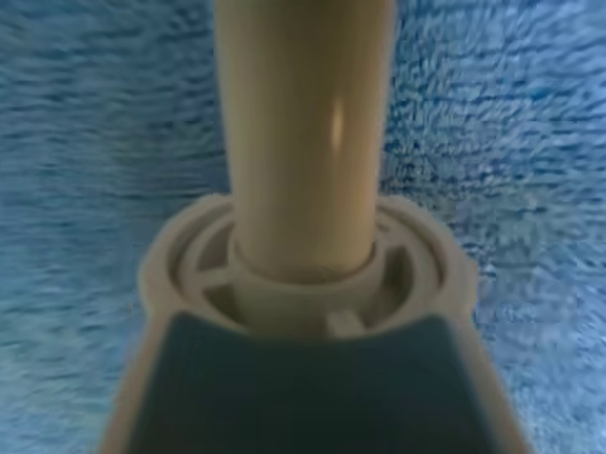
> Camera-to-pixel (195, 204) range in inches? Answer in JSON.
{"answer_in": 3.4}
> Which sits closer to the camera, pixel (35, 191) or pixel (174, 30), in this frame? Answer in JSON.
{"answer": "pixel (174, 30)"}
> How far away from the viewer does pixel (92, 175) sit in inches? Answer in JSON.
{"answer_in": 3.5}
